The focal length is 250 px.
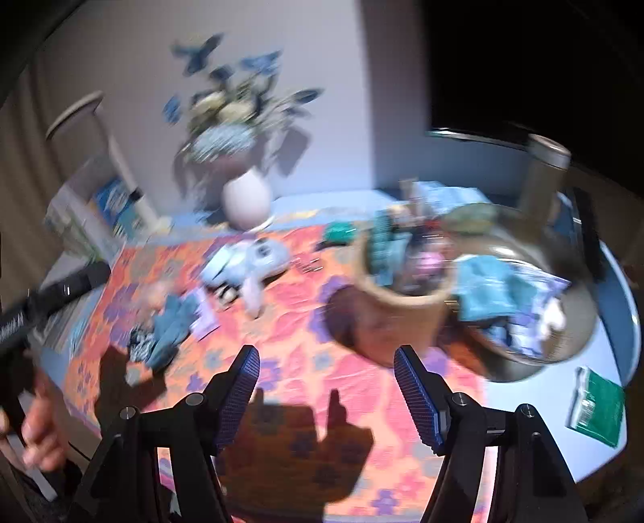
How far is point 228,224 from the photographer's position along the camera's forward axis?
1.666ft

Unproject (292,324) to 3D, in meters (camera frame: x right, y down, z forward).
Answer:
(-0.042, 0.049, 0.313)

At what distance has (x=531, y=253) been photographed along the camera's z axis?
12.75 inches

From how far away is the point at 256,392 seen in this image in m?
0.26

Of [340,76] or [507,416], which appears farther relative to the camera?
[340,76]

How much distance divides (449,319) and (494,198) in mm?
389

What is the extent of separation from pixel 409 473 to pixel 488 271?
22.5 cm

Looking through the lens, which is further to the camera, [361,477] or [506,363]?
[506,363]

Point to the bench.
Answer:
(604, 362)

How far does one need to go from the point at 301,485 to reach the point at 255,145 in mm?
580

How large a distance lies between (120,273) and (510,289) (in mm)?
735

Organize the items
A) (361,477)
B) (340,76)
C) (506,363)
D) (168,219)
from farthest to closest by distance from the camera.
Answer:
(168,219) → (340,76) → (506,363) → (361,477)

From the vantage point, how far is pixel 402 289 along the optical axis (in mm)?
175

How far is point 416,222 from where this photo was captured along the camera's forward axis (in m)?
0.18

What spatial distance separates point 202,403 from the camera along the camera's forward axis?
0.225 ft

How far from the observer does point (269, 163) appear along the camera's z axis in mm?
490

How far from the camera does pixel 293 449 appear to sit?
0.690 ft

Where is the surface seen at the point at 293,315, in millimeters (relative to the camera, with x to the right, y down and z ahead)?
(-42, 38, 322)
